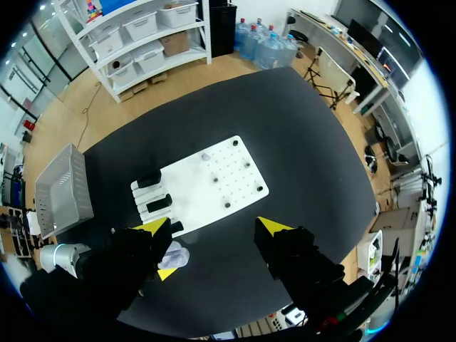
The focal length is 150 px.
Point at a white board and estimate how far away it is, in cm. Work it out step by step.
Location: (211, 184)
Edges: (184, 158), (213, 221)
Span in pixels = √((213 − 184)² + (221 − 158)²) = 69 px
Actual span ≈ 15.8 cm
Distance = focal length × actual span / span in pixels = 150 × 15.8 / 69 = 34.3 cm
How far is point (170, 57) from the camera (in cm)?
130.7
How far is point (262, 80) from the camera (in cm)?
42.7
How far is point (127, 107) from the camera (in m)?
1.317
